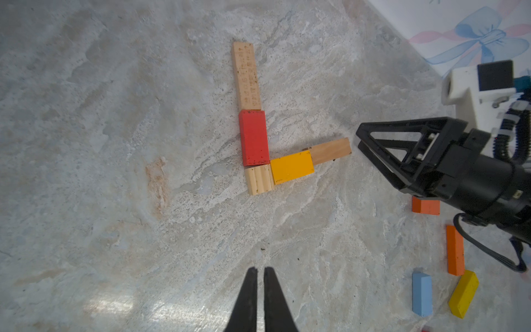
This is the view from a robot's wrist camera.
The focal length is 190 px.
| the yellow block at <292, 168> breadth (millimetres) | 28 |
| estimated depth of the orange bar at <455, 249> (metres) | 0.370 |
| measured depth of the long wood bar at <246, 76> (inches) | 8.5 |
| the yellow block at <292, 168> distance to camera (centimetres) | 23.2 |
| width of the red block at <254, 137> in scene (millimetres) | 31 |
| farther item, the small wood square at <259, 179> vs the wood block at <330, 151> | wood block |
